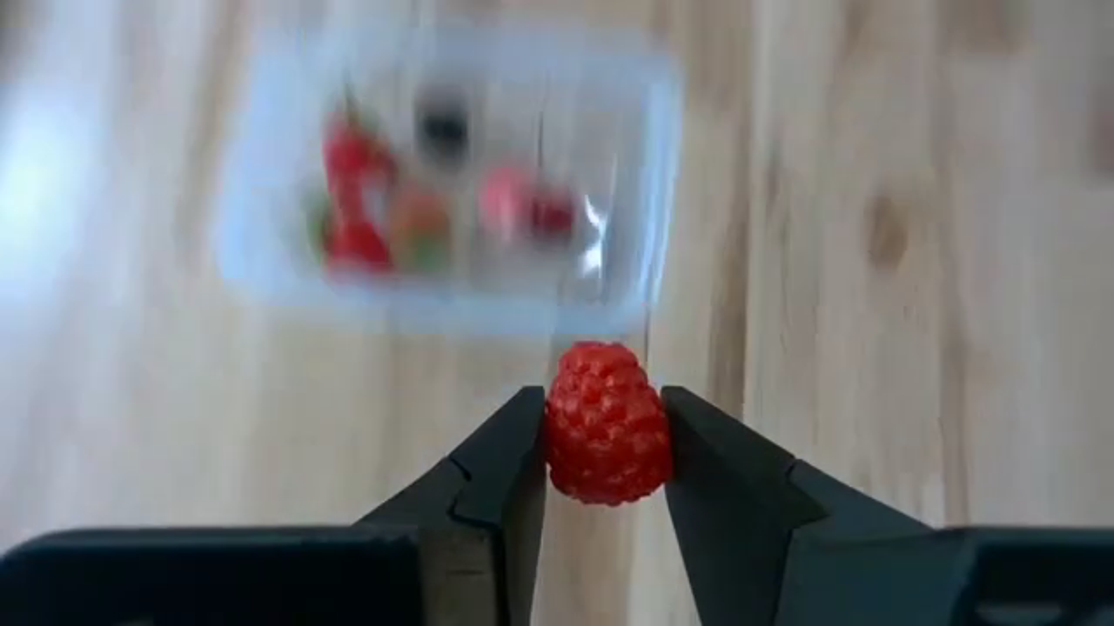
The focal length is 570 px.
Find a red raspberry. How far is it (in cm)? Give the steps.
Pixel: (608, 419)
Opposite edges: (609, 343), (609, 505)
Size in pixels = 505 − 343 = 162 px
Actual size ≈ 2.7 cm
Depth = focal length × actual size ÷ size in pixels = 570 × 2.7 ÷ 162 = 9.5 cm
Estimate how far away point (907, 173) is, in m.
0.27
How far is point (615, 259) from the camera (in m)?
0.26
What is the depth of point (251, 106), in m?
0.28
